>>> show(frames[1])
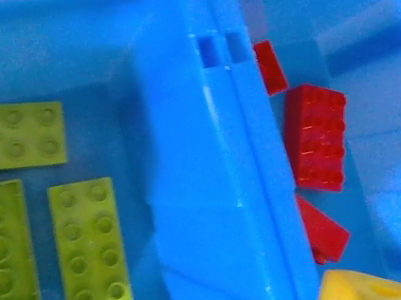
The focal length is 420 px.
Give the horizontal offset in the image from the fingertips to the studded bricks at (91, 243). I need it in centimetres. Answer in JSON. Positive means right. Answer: {"right_cm": -3.1}
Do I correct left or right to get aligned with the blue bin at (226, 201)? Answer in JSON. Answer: {"answer": "right"}
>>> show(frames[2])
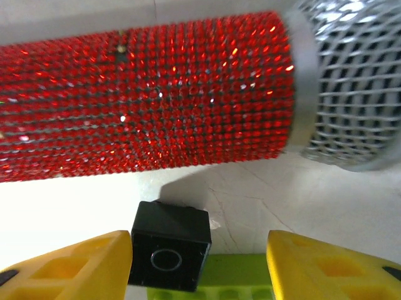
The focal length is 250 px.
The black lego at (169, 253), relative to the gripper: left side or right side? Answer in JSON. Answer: {"answer": "left"}
